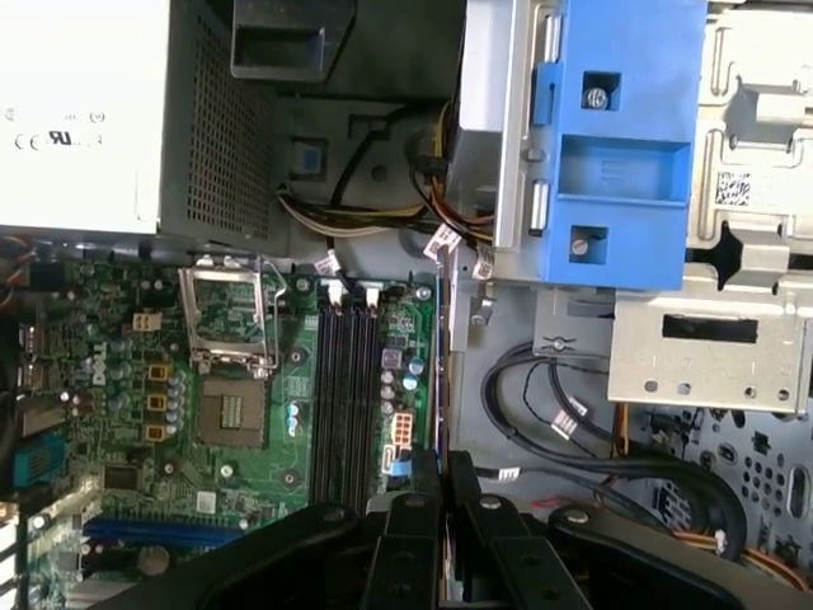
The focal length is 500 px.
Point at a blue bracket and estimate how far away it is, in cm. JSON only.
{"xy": [614, 108], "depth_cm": 14.2}
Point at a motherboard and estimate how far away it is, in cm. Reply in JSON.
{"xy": [205, 400], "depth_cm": 30.2}
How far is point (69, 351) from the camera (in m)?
0.306
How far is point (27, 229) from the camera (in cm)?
17.2
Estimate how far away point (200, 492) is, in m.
0.308
